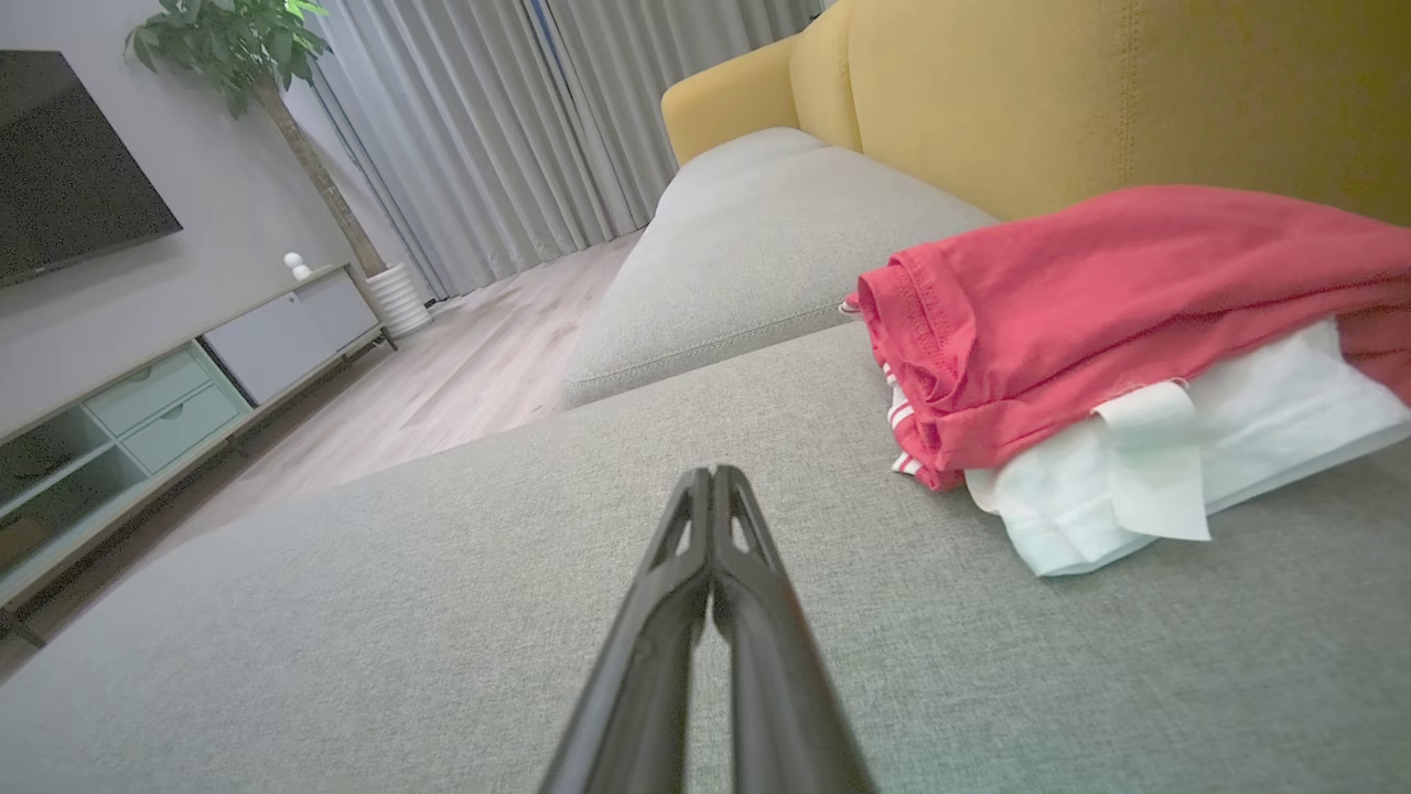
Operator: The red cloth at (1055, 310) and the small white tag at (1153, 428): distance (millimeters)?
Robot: My estimate is 63 millimeters.
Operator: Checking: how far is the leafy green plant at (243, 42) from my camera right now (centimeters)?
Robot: 236.0 centimeters from the camera.
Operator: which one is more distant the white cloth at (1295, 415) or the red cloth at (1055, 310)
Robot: That would be the red cloth.
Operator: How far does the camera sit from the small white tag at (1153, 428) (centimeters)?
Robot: The camera is 17.1 centimeters from the small white tag at (1153, 428).
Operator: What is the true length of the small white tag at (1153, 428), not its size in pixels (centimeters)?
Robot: 4.8 centimeters or so.
